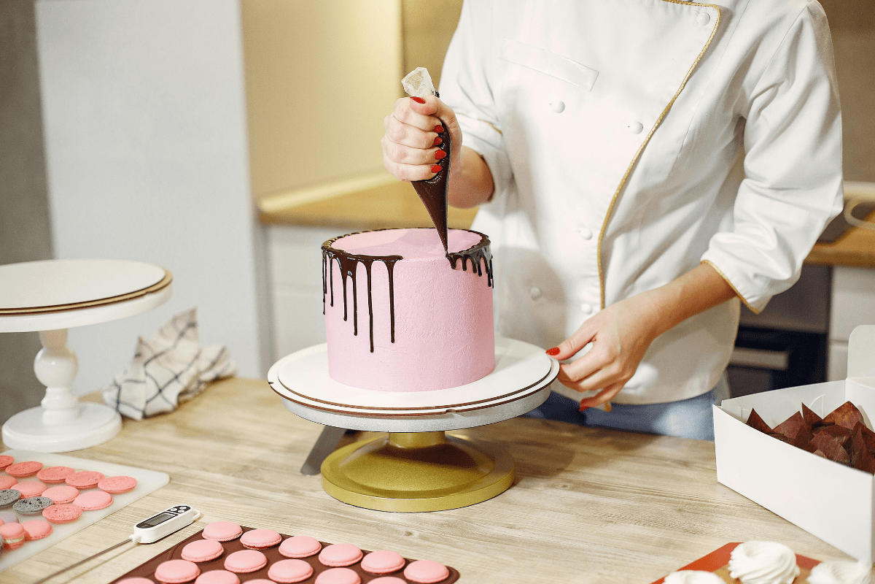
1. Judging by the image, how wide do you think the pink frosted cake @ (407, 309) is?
0.17 meters
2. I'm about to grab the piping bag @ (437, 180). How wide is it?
0.05 meters
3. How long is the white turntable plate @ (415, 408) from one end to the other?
0.28 meters
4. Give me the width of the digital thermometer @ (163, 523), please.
0.02 meters
